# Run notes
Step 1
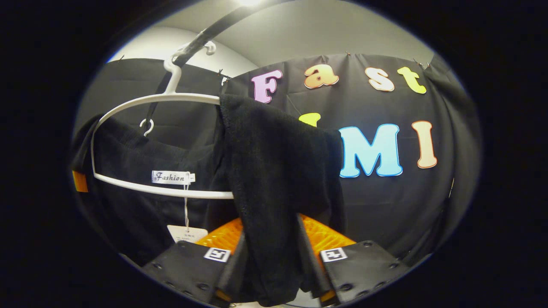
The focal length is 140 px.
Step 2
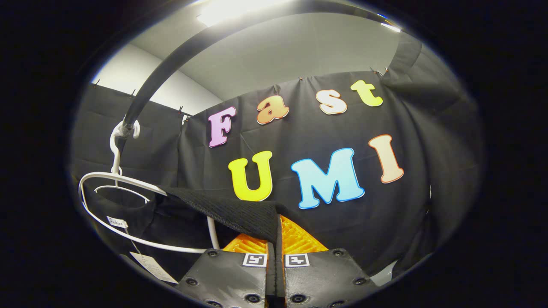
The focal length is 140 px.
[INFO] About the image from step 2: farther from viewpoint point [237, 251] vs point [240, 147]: point [240, 147]
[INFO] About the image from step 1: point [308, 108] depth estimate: 74.1cm
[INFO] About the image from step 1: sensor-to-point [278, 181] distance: 11.6cm
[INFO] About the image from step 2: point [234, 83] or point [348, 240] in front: point [348, 240]
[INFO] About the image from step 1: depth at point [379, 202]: 51.1cm
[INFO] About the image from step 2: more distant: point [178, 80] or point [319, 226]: point [178, 80]
